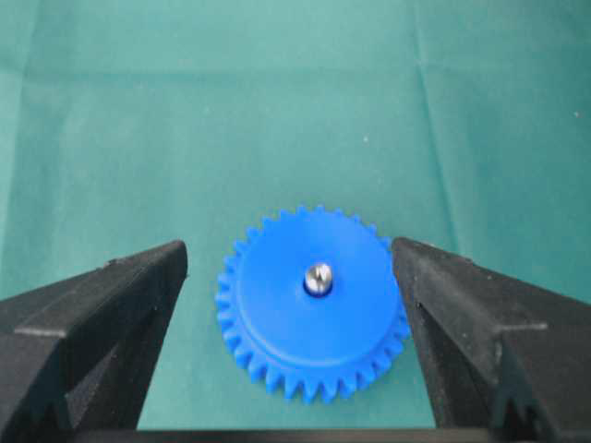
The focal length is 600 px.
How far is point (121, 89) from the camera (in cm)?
36.9
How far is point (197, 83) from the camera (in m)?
0.37
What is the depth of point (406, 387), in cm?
28.9
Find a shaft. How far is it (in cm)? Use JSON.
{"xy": [318, 274], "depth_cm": 26.5}
